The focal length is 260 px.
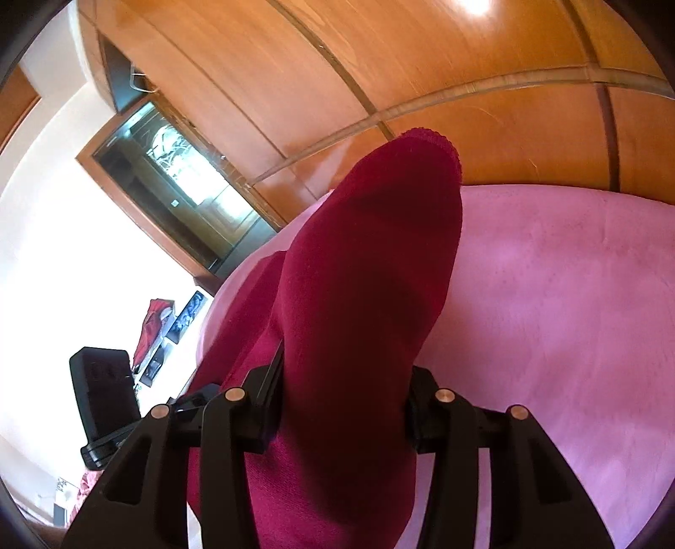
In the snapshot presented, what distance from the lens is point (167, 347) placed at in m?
1.614

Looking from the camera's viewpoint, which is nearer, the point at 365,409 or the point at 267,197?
the point at 365,409

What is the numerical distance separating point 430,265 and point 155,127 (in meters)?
4.161

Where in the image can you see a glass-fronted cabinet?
[177,178]

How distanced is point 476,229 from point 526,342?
165 millimetres

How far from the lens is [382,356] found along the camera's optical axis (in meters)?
0.092

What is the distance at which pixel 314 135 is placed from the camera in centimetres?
53.9

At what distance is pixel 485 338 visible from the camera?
19.5 cm

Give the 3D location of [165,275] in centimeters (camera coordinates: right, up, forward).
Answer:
(-139.7, 5.6, 180.1)

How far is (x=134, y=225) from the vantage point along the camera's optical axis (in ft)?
5.348

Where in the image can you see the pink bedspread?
[561,317]

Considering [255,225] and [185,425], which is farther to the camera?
[255,225]

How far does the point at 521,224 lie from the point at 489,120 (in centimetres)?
15.6

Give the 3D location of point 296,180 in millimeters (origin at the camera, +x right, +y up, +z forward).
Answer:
(-124, 323, 778)

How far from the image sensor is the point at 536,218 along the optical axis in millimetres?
230

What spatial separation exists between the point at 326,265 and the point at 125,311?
2216 millimetres

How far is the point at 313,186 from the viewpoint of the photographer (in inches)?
29.46

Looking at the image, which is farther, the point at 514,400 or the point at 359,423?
the point at 514,400

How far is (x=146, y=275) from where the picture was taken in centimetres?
169.9
